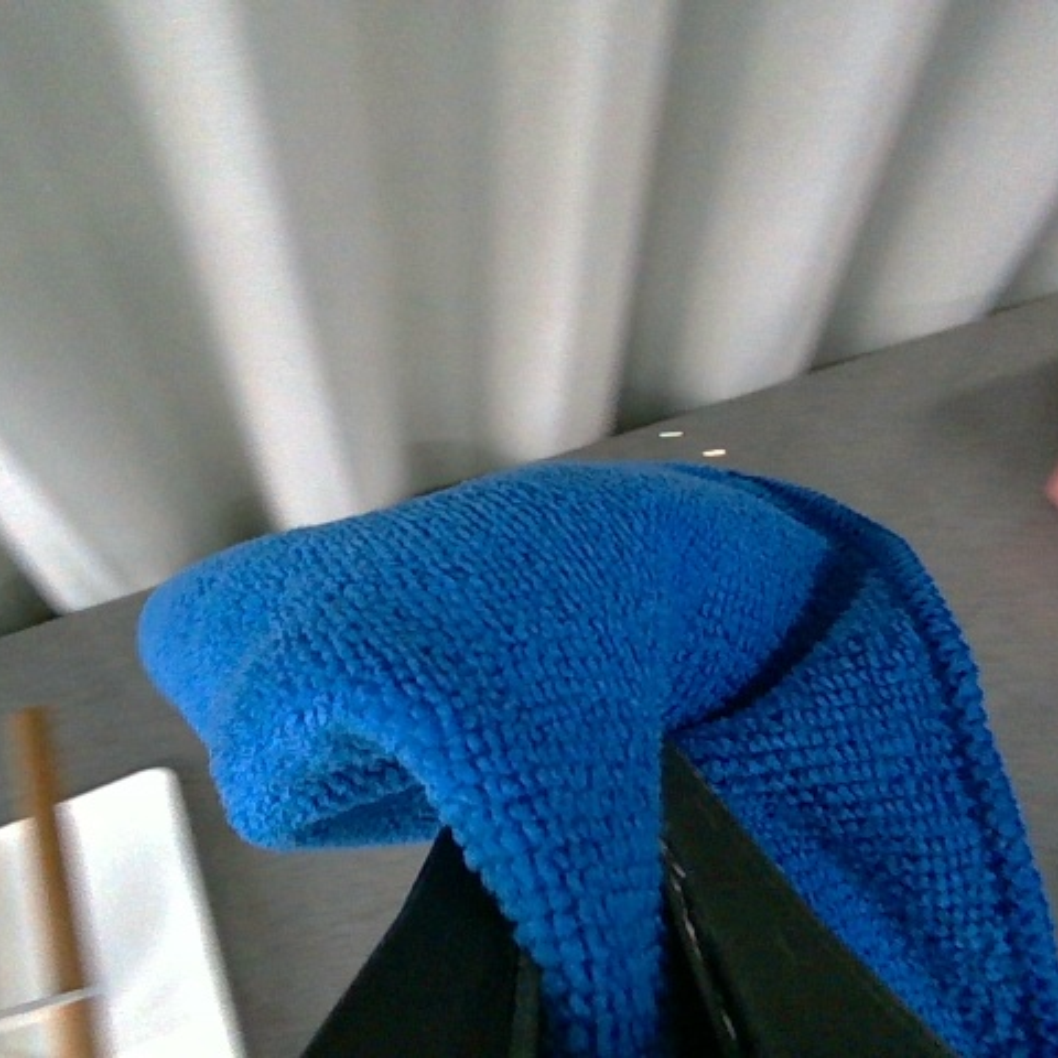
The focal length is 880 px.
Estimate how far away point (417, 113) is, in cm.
39.4
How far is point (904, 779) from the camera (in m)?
0.10
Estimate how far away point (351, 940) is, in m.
0.42
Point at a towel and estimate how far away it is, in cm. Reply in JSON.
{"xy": [479, 655], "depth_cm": 7.3}
